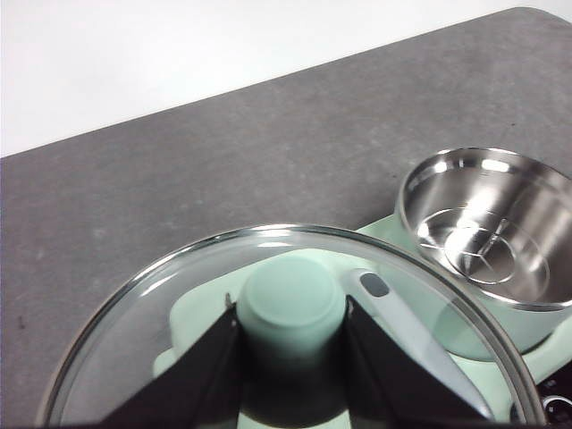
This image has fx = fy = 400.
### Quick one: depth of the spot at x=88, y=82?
0.543 m

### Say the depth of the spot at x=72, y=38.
0.497 m

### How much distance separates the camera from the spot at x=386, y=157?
0.565 m

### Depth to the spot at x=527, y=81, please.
0.686 m

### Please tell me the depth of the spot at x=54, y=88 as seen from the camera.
0.526 m

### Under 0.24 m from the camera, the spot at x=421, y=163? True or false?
False

